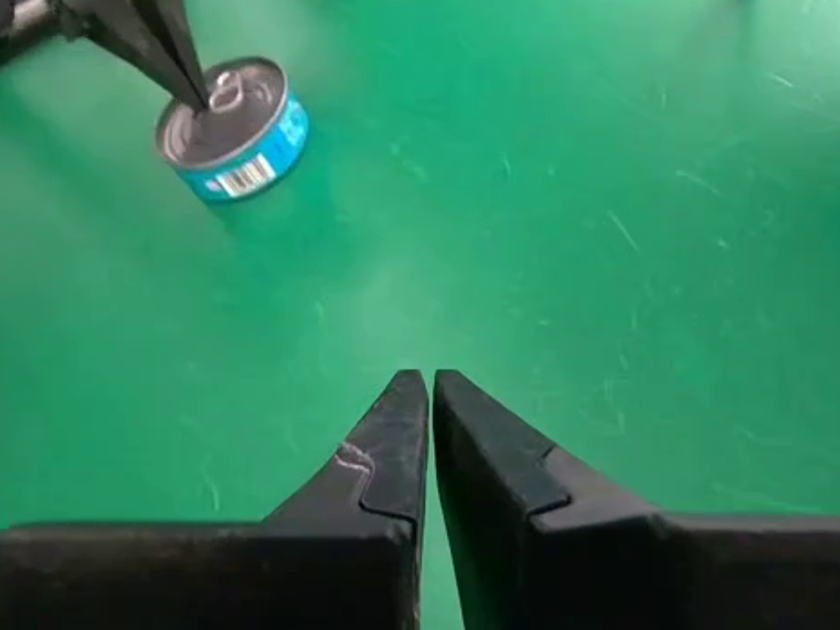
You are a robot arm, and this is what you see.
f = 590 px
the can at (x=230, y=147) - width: 7.8 cm.
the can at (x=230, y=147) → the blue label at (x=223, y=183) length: 2.1 cm.
